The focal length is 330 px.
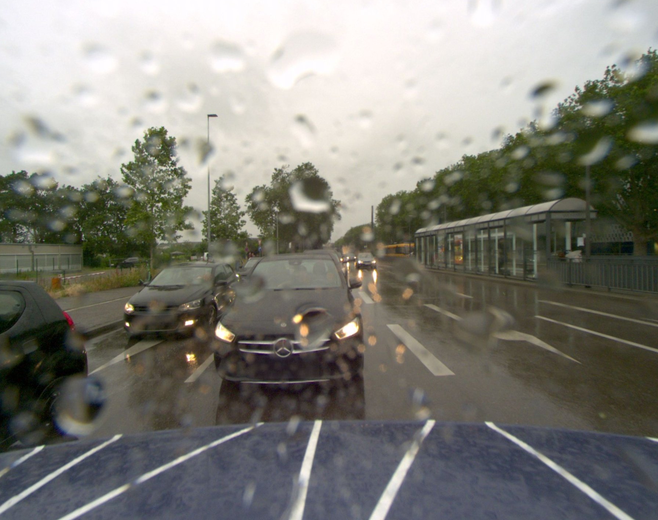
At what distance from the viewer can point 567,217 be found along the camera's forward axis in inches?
484

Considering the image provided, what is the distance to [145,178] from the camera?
17.6 metres

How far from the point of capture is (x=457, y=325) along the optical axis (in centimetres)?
736

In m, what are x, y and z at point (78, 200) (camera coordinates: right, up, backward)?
(-43.61, 10.27, -56.49)

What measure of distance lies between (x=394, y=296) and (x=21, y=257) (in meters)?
52.8

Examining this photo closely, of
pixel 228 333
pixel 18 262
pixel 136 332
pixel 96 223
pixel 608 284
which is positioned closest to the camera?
pixel 228 333

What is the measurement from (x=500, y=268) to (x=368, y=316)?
452 inches

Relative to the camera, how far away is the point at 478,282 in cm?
1594

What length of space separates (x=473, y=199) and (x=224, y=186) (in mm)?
38769

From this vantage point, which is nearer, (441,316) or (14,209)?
(441,316)

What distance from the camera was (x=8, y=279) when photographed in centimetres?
3382

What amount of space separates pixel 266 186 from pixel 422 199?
31133mm

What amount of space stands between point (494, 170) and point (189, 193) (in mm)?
38268

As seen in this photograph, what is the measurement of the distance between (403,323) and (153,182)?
1610 centimetres

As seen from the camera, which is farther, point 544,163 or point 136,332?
point 544,163

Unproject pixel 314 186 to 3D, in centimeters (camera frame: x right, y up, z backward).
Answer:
(-288, 1364, -6162)

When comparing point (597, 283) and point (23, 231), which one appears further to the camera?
point (23, 231)

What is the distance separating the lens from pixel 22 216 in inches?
2110

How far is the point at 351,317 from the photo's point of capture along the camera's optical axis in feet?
13.7

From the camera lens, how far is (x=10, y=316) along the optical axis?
8.41 ft

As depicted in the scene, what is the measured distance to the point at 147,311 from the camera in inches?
233

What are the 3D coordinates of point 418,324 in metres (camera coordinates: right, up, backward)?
(1.97, -1.43, -7.52)

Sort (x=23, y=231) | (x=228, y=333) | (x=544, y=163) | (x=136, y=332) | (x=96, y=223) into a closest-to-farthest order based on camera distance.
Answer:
1. (x=228, y=333)
2. (x=136, y=332)
3. (x=544, y=163)
4. (x=96, y=223)
5. (x=23, y=231)
